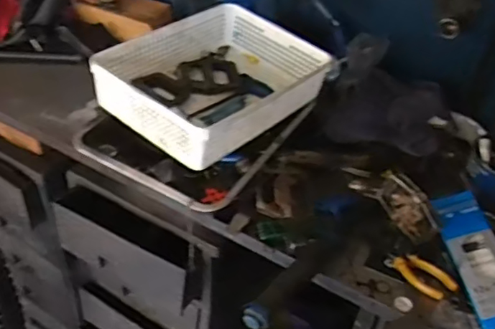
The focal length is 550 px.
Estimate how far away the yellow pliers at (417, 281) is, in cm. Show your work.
Opposite edges: (385, 259), (444, 298)
Physical size parallel to the image plane: about 10.2 cm
Size in pixels = sqrt((444 - 385)^2 + (298 - 259)^2) = 71 px
Depth = focal length * physical size / size in pixels = 550 * 10.2 / 71 = 79.0 cm
